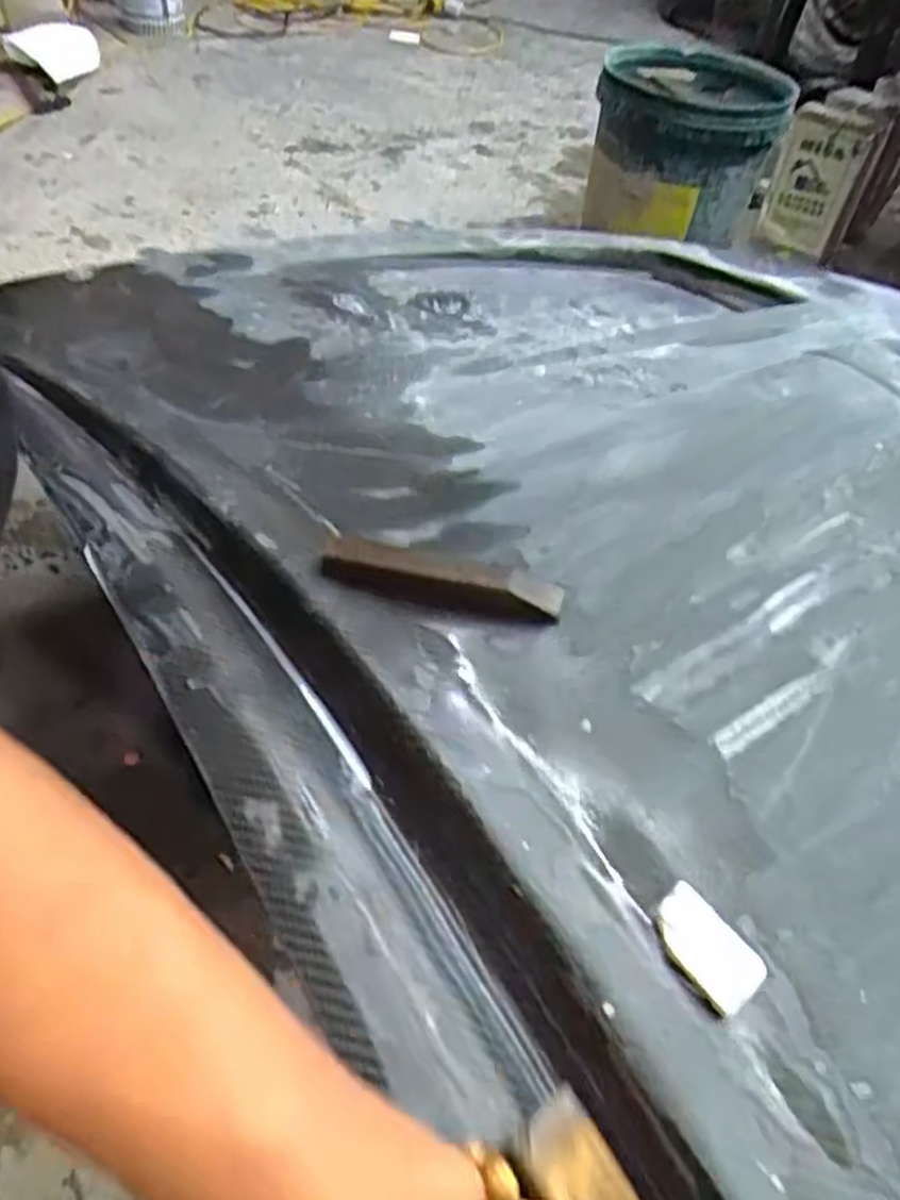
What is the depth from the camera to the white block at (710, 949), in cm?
33.0
